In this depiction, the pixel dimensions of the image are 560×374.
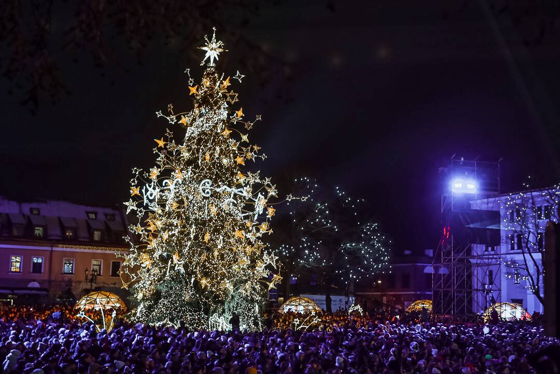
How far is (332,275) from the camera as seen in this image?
53812 millimetres

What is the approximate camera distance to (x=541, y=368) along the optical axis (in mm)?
6113

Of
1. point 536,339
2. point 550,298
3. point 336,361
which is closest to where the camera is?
point 550,298

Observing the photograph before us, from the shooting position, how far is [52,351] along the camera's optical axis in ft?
48.0

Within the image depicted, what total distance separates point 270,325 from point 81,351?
1474 cm

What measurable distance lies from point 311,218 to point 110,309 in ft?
63.8

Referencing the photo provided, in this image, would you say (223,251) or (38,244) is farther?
(38,244)

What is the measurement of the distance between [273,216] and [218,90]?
27.6m

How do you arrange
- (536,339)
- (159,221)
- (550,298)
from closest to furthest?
1. (550,298)
2. (536,339)
3. (159,221)

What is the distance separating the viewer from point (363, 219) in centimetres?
5459

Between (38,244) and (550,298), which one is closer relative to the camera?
(550,298)

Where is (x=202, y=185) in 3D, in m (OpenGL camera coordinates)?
(-2.77, 0.06, -24.61)

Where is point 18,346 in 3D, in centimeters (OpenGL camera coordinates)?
(-597, -364, -1572)

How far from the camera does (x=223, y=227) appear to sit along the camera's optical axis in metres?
24.8

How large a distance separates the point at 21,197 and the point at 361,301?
37530mm

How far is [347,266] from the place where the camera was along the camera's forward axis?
52562 millimetres

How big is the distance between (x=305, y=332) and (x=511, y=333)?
9.24 metres

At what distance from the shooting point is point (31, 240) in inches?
2453

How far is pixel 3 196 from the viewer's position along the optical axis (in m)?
65.9

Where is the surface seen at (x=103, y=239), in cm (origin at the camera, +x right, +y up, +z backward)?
(-1728, -517, -6762)

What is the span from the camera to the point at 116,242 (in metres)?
67.9

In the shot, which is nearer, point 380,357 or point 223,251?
point 380,357

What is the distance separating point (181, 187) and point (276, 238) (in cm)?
2678
